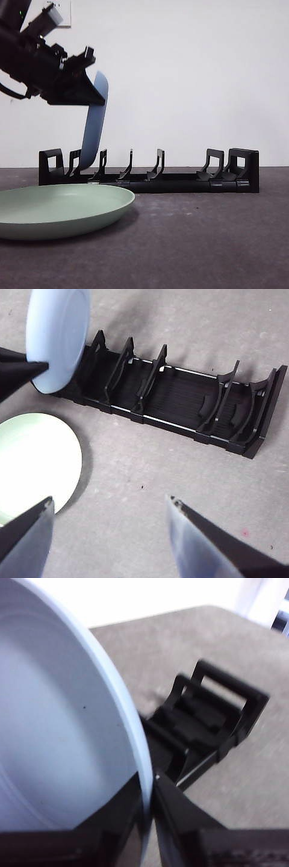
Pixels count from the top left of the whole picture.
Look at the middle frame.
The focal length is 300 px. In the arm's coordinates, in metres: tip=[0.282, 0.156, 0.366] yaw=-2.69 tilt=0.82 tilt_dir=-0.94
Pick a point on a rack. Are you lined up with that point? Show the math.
Rack: pixel (177, 399)
Spot straight below the gripper: (157, 567)
Error right in the picture ≈ 0.047 m
Error up in the picture ≈ 0.266 m
Picture right, in the arm's axes = (cos(yaw), sin(yaw)) = (cos(-2.69), sin(-2.69)) = (-0.900, -0.436)
Picture up, in the arm's axes = (-sin(yaw), cos(yaw)) = (0.436, -0.900)
Move = error right · picture right + error up · picture up = 0.047 · (-0.900, -0.436) + 0.266 · (0.436, -0.900) = (0.074, -0.260) m
Target = tip + move = (0.282, 0.156) + (0.074, -0.260) = (0.356, -0.104) m
Distance to move = √(0.074² + (-0.260)²) = 0.270 m
Lined up (within 0.02 m)? 0.270 ≥ 0.02, so no
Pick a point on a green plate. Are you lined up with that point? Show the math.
Green plate: pixel (26, 463)
Spot straight below the gripper: (157, 567)
Error right in the picture ≈ -0.221 m
Error up in the picture ≈ 0.170 m
Picture right, in the arm's axes = (cos(yaw), sin(yaw)) = (cos(-2.69), sin(-2.69)) = (-0.900, -0.436)
Picture up, in the arm's axes = (-sin(yaw), cos(yaw)) = (0.436, -0.900)
Move = error right · picture right + error up · picture up = -0.221 · (-0.900, -0.436) + 0.170 · (0.436, -0.900) = (0.273, -0.057) m
Target = tip + move = (0.282, 0.156) + (0.273, -0.057) = (0.555, 0.099) m
Distance to move = √(0.273² + (-0.057)²) = 0.279 m
Lined up (within 0.02 m)? 0.279 ≥ 0.02, so no
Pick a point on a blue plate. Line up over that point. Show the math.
Blue plate: pixel (57, 334)
Spot straight below the gripper: (157, 567)
Error right in the picture ≈ -0.108 m
Error up in the picture ≈ 0.276 m
Picture right, in the arm's axes = (cos(yaw), sin(yaw)) = (cos(-2.69), sin(-2.69)) = (-0.900, -0.436)
Picture up, in the arm's axes = (-sin(yaw), cos(yaw)) = (0.436, -0.900)
Move = error right · picture right + error up · picture up = -0.108 · (-0.900, -0.436) + 0.276 · (0.436, -0.900) = (0.218, -0.201) m
Target = tip + move = (0.282, 0.156) + (0.218, -0.201) = (0.500, -0.045) m
Distance to move = √(0.218² + (-0.201)²) = 0.297 m
Lined up before moving (within 0.02 m)? 0.297 ≥ 0.02, so no
